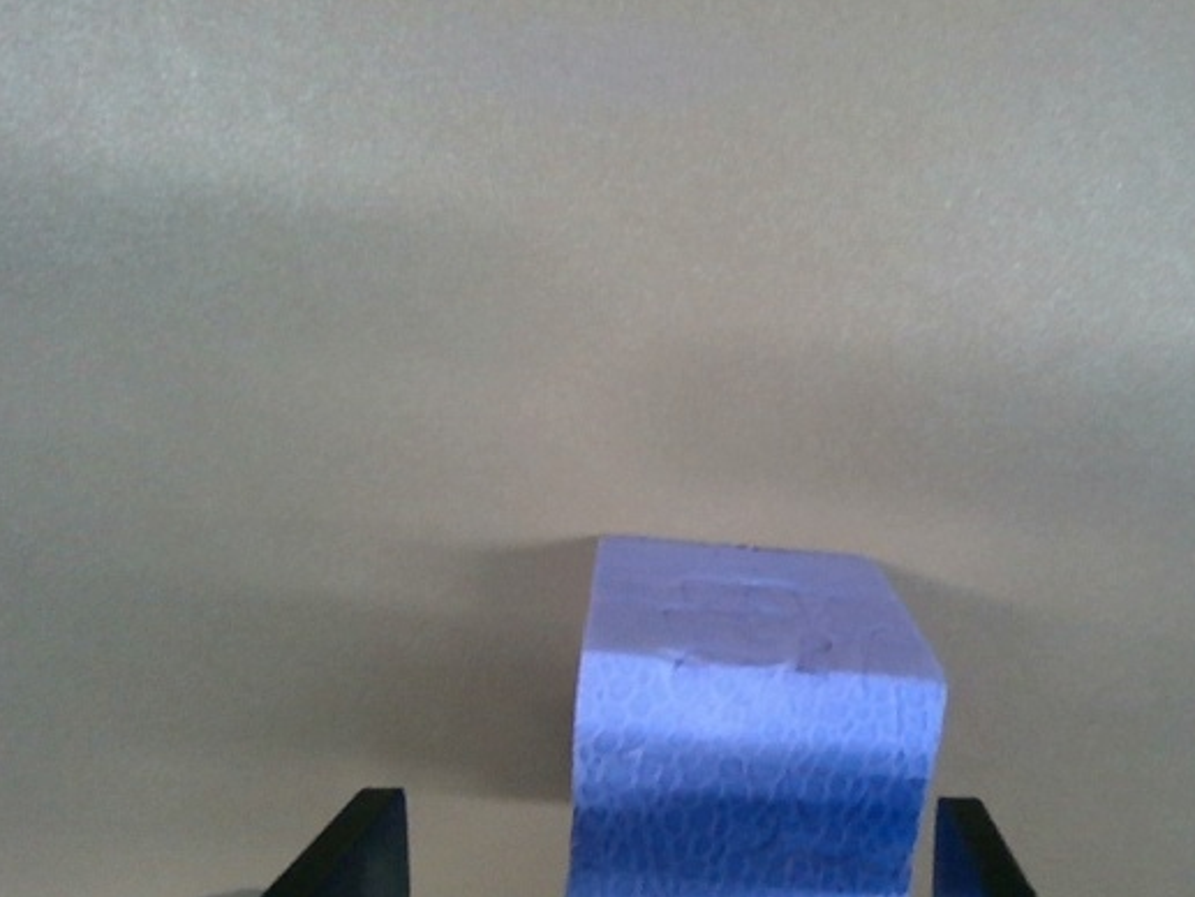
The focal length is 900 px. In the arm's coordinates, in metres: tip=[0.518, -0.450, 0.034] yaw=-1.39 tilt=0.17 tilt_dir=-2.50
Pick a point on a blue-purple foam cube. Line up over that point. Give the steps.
Blue-purple foam cube: at (756, 768)
Where the gripper would land: (672, 841)
Gap right in the image ≈ 0.013 m
Gap up in the image ≈ 0.026 m
Image right, in the arm's axes = (cos(yaw), sin(yaw)) = (cos(-1.39), sin(-1.39)) = (0.180, -0.984)
Image up, in the arm's axes = (-sin(yaw), cos(yaw)) = (0.984, 0.180)
Move = gap right × image right + gap up × image up = 0.013 × (0.180, -0.984) + 0.026 × (0.984, 0.180) = (0.028, -0.008) m
Goal = tip + move = (0.518, -0.450) + (0.028, -0.008) = (0.546, -0.458) m
Length of the move = √(0.028² + (-0.008)²) = 0.029 m
Already lined up (within 0.02 m)? 0.029 ≥ 0.02, so no
